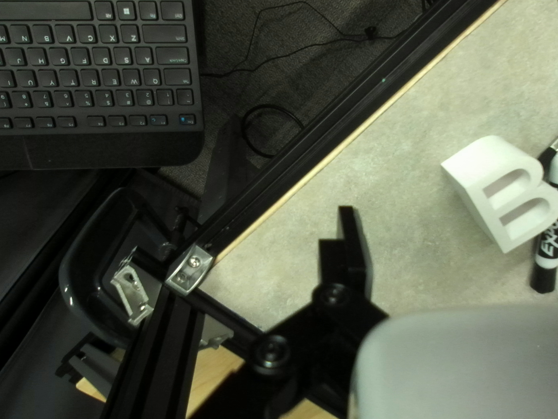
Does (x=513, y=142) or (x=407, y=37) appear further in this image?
(x=513, y=142)

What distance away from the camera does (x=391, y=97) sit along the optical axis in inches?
10.26

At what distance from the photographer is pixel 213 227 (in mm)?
309

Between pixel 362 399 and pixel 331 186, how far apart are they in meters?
0.223

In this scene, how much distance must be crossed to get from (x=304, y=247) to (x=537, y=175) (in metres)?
0.160

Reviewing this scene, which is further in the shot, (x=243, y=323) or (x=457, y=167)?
(x=243, y=323)

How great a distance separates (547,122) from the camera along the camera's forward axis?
0.271 metres

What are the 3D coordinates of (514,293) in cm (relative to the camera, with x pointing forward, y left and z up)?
(34.3, -19.9, -7.1)

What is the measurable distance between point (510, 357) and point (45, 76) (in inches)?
19.46

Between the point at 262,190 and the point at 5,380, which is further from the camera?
the point at 5,380

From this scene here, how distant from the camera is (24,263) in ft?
1.975

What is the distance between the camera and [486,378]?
0.067 m

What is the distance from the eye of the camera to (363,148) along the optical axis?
10.78 inches

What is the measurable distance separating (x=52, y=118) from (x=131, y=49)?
0.115 m

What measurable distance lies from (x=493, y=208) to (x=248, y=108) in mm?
1048

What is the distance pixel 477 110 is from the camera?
0.265m

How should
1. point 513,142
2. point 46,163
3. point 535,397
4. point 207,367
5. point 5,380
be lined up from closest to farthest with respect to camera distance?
1. point 535,397
2. point 513,142
3. point 207,367
4. point 46,163
5. point 5,380

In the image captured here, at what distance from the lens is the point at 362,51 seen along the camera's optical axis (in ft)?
3.835

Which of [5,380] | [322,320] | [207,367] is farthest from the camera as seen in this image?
[5,380]

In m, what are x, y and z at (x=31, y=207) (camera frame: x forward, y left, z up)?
(0.651, 0.376, 0.003)

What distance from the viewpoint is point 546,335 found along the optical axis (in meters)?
0.073

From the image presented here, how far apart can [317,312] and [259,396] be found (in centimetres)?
2.5

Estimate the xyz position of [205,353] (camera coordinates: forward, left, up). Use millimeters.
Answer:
(355, 62, -122)
